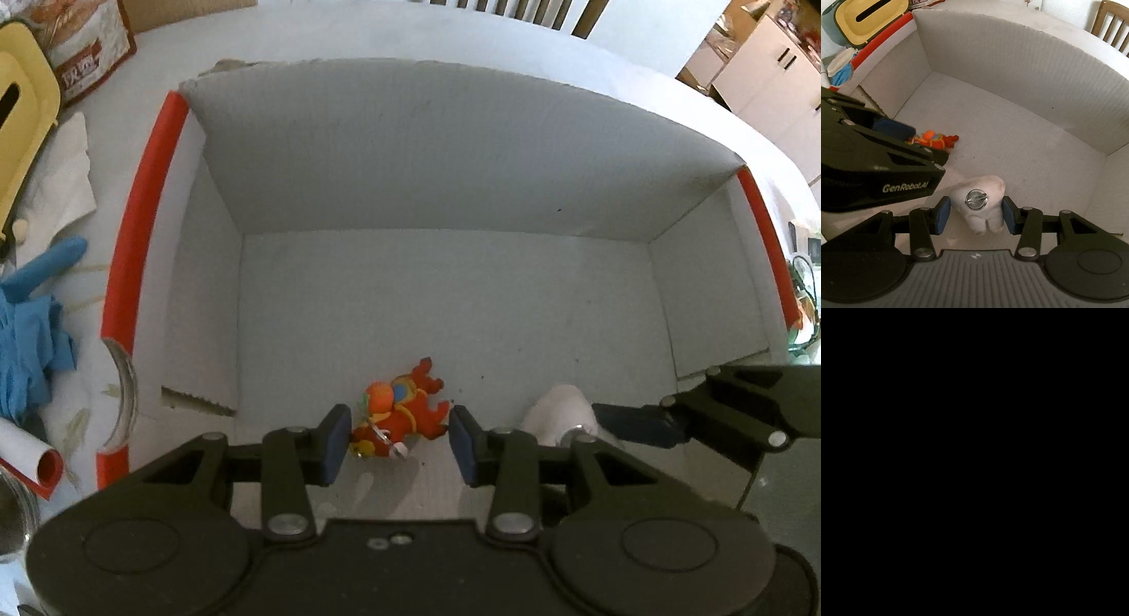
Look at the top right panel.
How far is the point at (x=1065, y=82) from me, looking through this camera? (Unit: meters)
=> 0.145 meters
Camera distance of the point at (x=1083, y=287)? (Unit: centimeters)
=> 3.4 centimeters
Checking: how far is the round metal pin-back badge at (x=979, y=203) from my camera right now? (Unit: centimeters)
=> 11.6 centimeters
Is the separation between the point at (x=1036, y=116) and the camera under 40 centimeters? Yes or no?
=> Yes
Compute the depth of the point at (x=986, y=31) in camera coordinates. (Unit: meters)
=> 0.146 meters
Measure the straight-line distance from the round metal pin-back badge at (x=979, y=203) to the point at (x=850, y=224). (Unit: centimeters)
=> 20.2 centimeters
